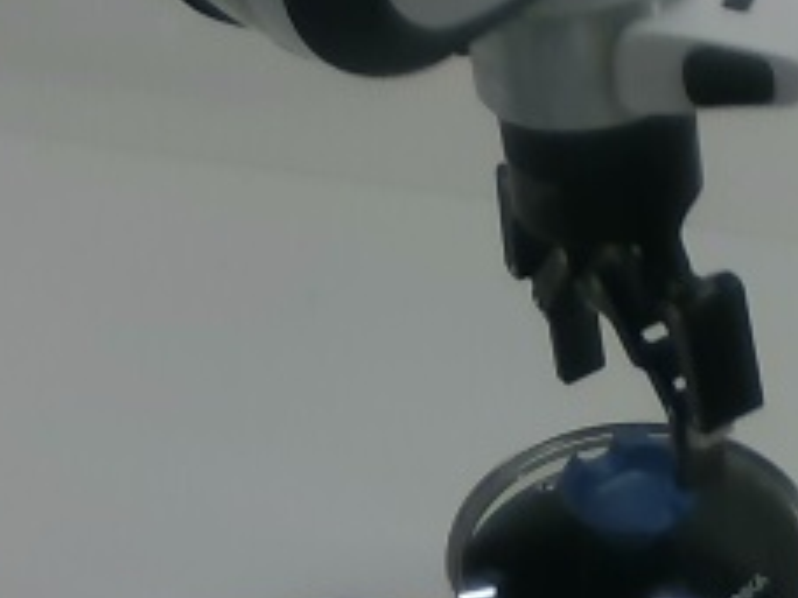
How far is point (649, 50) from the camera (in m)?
0.74
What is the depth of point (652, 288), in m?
0.80
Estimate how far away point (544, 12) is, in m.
0.73
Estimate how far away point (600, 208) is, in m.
0.78
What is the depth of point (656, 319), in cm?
82.4
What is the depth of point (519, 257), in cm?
89.9
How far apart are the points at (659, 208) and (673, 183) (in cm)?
1.0
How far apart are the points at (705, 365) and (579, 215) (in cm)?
7.3
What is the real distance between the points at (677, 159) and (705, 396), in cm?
8.9
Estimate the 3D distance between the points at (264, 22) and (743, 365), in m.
0.23
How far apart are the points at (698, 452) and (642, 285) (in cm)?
7.5
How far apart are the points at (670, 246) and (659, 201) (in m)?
0.02
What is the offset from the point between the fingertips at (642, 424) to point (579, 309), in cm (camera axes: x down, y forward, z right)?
-4.8, 1.5, -2.5
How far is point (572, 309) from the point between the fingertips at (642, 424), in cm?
5.7
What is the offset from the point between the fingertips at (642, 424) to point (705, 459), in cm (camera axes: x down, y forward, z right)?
1.0, -5.6, 1.8
